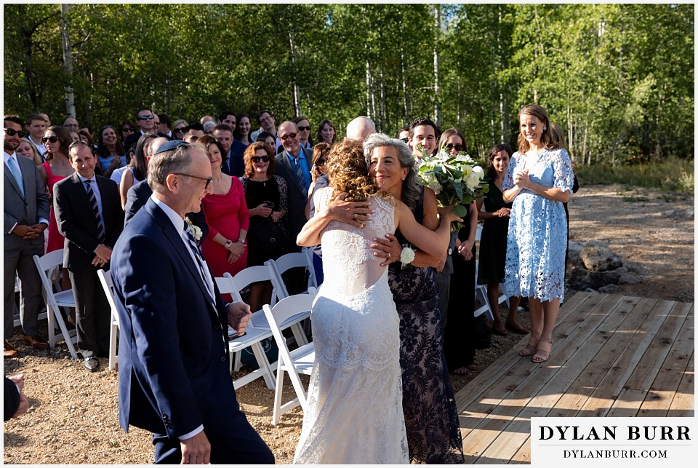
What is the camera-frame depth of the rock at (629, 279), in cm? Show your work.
Opposite edges: (618, 279), (642, 279)
Actual size across the view ≈ 30.0 cm
Size in pixels = 642 − 618 = 24 px
Focal length ≈ 600 px
Depth = focal length × actual size ÷ size in pixels = 600 × 30.0 ÷ 24 = 750.0 cm
